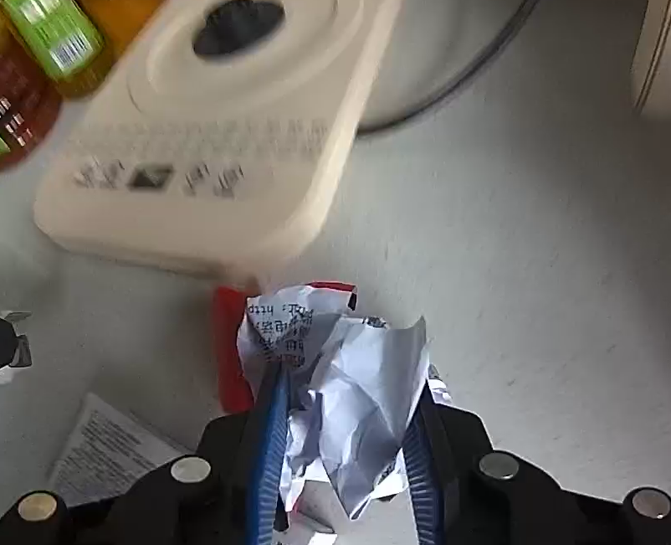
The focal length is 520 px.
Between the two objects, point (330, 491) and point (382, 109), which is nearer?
point (330, 491)

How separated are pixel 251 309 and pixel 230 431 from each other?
0.164 feet

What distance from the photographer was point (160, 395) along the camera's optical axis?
200 millimetres

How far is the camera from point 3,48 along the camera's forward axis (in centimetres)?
27.0

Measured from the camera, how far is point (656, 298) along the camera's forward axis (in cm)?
16.3

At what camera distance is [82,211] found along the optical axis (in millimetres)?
228

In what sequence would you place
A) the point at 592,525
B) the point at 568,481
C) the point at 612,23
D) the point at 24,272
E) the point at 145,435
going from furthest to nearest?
the point at 24,272
the point at 612,23
the point at 145,435
the point at 568,481
the point at 592,525

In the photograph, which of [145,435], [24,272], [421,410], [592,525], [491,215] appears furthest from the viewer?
[24,272]

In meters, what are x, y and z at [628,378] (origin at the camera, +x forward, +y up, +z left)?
(0.154, -0.038, -0.100)

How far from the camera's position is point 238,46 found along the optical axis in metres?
0.255

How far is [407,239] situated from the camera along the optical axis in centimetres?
20.4

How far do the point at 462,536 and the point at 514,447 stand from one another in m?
0.095

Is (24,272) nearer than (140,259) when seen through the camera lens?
No

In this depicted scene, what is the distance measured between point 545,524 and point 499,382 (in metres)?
0.107

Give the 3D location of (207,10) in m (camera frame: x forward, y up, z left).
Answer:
(0.289, 0.165, 0.082)

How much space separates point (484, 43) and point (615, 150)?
96 millimetres

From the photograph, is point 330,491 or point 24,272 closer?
point 330,491

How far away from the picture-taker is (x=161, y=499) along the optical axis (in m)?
0.071

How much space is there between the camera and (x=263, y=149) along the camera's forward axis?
21.2 cm

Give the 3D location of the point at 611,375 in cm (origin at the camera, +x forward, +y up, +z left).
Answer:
(15.7, -3.7, -9.4)

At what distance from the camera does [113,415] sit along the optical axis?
0.176 m

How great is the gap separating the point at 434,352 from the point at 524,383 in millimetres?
34

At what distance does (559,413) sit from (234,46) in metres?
0.235
